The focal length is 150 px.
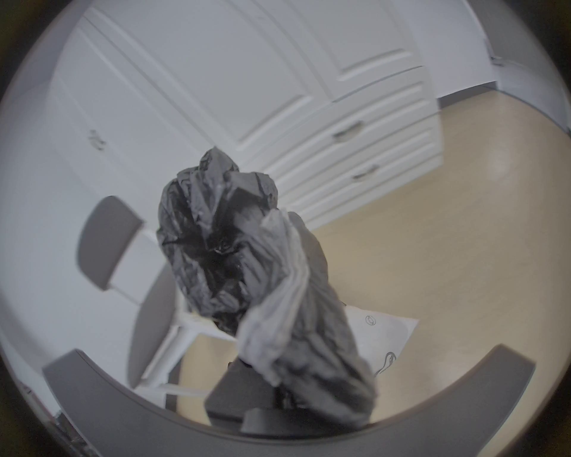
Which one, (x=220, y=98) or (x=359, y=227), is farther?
(x=359, y=227)

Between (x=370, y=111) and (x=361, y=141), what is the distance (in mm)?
106

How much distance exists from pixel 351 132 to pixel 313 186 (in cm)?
24.4

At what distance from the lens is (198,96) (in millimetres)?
348

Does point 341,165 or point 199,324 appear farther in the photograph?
point 341,165

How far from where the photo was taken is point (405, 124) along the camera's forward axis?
392 millimetres

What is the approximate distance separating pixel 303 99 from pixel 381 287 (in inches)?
24.85

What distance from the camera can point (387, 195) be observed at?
614 mm

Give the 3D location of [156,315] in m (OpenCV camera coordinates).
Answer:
(-0.310, 0.209, 0.271)

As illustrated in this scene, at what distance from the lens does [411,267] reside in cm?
40.1

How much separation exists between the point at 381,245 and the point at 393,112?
1.547 feet

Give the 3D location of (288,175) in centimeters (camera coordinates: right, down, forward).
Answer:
(1.3, -19.8, 55.8)

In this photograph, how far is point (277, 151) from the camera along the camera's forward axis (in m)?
0.491

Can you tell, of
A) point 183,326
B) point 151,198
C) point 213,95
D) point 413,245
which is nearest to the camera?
point 183,326

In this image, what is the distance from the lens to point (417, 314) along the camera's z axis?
12.34 inches

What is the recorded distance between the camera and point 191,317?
0.917 ft

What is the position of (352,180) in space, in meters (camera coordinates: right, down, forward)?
(0.268, -0.193, 0.575)

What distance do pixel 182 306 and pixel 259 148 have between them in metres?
0.508

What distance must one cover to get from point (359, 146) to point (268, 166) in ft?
1.089

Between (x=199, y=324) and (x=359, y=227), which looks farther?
(x=359, y=227)

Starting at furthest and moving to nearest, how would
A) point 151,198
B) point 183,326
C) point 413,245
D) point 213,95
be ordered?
1. point 151,198
2. point 413,245
3. point 213,95
4. point 183,326

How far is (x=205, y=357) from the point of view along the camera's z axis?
661 mm

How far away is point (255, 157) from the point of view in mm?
506
